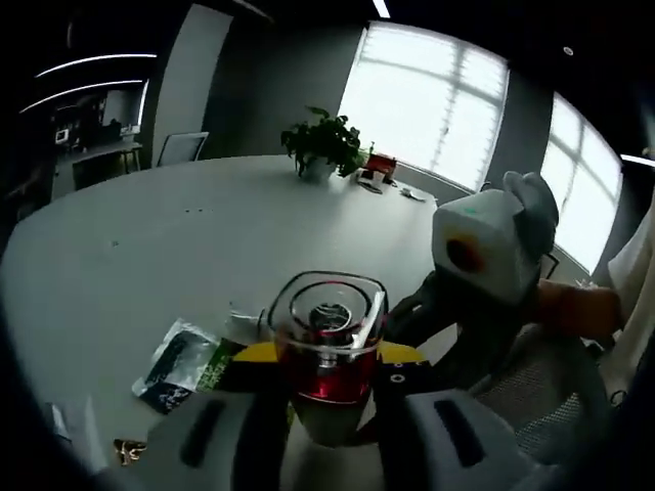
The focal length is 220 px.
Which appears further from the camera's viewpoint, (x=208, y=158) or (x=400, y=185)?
(x=208, y=158)

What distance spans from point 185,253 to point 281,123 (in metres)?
2.61

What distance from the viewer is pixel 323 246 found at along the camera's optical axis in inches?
17.90

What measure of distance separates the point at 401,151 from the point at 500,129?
3.958ft

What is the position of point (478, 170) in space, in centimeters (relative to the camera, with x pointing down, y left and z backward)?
(-80.2, -157.2, -182.5)

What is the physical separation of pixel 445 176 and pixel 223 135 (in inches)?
120.66

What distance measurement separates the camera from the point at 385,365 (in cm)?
8.2

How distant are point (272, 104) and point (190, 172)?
2212 mm

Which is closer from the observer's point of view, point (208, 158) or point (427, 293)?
point (427, 293)

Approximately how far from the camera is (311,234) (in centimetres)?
48.5

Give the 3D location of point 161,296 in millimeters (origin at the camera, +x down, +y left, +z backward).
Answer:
(70, 233, -221)

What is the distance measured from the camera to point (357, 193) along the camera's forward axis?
3.093 feet

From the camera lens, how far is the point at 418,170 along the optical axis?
205.3cm

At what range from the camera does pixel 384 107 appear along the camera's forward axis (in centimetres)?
197.5

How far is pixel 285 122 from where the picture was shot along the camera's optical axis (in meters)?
2.36

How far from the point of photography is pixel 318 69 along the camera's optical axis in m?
1.96

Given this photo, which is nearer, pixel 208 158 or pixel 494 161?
pixel 494 161

